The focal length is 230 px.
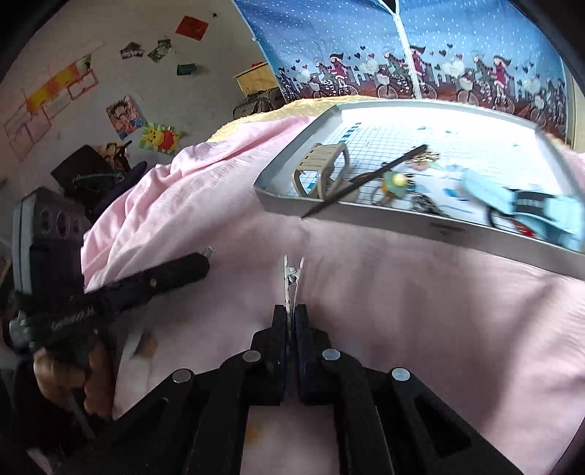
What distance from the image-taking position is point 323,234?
179 millimetres

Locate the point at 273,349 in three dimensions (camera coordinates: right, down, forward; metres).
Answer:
(-0.006, 0.037, 0.082)

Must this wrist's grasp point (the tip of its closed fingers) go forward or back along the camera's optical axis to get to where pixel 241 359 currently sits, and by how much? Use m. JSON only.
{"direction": "back", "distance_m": 0.055}

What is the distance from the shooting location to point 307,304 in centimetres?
13.0

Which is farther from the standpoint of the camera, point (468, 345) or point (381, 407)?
point (468, 345)

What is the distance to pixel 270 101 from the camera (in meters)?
1.12

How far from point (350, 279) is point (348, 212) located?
2.25 inches

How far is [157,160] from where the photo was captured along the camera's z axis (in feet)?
5.30

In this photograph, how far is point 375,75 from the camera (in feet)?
2.23

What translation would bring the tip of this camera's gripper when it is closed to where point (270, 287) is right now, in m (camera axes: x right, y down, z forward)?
(-0.014, -0.015, 0.018)

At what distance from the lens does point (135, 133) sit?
137.7 centimetres

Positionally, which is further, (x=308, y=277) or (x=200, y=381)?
(x=308, y=277)

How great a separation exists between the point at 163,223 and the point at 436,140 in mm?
366

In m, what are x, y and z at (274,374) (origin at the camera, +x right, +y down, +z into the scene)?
(-0.005, 0.042, 0.071)

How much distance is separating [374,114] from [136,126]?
6.546ft

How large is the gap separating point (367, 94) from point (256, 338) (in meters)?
1.10

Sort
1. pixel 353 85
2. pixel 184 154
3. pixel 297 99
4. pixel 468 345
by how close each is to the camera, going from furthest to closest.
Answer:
pixel 297 99, pixel 353 85, pixel 184 154, pixel 468 345

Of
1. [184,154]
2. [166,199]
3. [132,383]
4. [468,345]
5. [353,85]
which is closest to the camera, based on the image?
[468,345]

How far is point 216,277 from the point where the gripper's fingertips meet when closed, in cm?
6.9

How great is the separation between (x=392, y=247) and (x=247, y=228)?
138mm

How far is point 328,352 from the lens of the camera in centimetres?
7.8

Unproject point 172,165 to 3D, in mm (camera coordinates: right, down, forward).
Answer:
(-215, -165, 352)

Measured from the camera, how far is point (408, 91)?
655mm

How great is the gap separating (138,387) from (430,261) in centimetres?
20.9

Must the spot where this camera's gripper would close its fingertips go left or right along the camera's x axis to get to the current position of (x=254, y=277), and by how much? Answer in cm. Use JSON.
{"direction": "left", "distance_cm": 2.6}

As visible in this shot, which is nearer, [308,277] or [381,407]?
[381,407]

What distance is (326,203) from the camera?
0.543 feet
